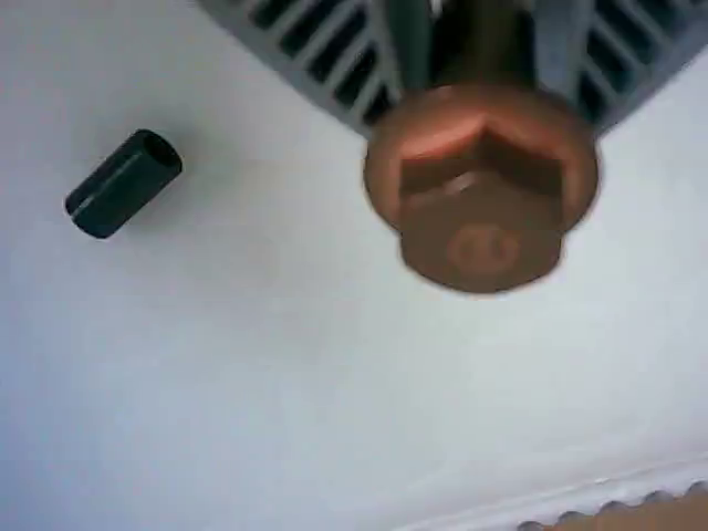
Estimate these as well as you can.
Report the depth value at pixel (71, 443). 28.5cm
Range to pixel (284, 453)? 29.0cm
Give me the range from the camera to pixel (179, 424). 28.9cm
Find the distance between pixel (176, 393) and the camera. 29.2cm
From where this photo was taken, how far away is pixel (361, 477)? 29.2cm
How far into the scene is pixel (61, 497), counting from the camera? 27.7cm
